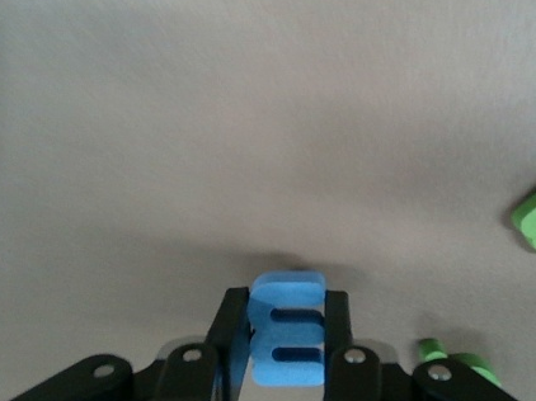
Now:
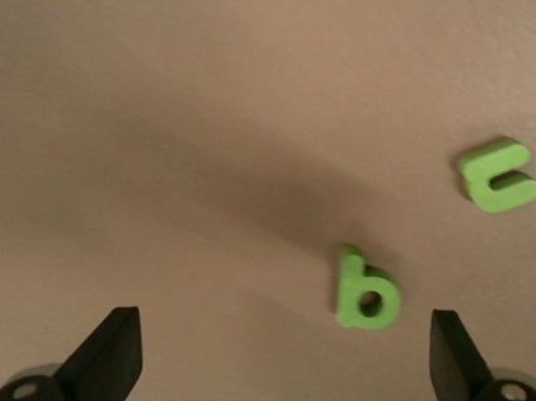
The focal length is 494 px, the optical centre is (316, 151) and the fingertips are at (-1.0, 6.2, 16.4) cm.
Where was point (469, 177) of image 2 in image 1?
[529, 233]
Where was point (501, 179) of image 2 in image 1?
out of view
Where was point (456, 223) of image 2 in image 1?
[532, 282]
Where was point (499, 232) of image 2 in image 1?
out of view
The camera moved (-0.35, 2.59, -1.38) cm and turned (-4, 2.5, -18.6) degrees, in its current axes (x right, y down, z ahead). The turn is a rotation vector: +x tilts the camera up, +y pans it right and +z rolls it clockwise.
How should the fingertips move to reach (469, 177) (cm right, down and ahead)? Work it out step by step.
Same point in image 1: (529, 233)
Lens distortion: small
With the camera's turn undone = (529, 233) rotated by (4, -2.5, 18.6) degrees = (471, 256)
Parallax in y = 256 − 177 = 79 px
Pixels from centre = 256 − 151 = 105 px
Depth = (focal length × move down − pixels from centre × move ahead) / parallax = (494 × 2.59 − 105 × (-1.38)) / 79 = (1279.46 − (-144.9)) / 79 = 1424.36 / 79 = 18.0 cm
Right of the camera = (x − centre x) × depth / focal length = (469 − 316) × 18.0 / 494 = 5.6 cm
Down from the camera = (y − centre y) × depth / focal length = (177 − 151) × 18.0 / 494 = 0.9 cm
Offset = (right, down, depth) − fingertips = (5.6, 0.9, 18.0) − (-1.0, 6.2, 16.4) = (6.6, -5.3, 1.6) cm
Between the fingers? no
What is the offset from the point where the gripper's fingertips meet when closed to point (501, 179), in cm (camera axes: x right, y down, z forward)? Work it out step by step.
Same point in image 1: out of view, so can't triangulate
Depth ≈ 18.4 cm
Right of the camera = (x − centre x) × depth / focal length = (501 − 316) × 18.4 / 494 = 6.9 cm
Down from the camera = (y − centre y) × depth / focal length = (179 − 151) × 18.4 / 494 = 1.0 cm
Offset = (right, down, depth) − fingertips = (6.9, 1.0, 18.4) − (-1.0, 6.2, 16.4) = (7.9, -5.2, 2.0) cm
Between the fingers? no
